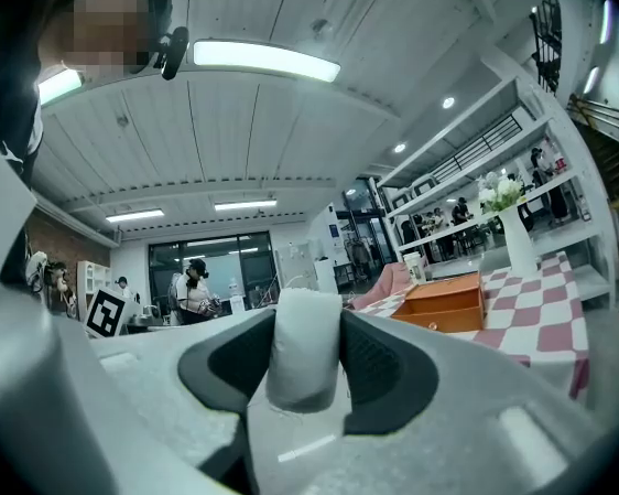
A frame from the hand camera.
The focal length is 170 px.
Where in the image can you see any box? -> <445, 298>
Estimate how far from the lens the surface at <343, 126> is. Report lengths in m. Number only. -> 2.08
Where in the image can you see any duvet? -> Not in the image
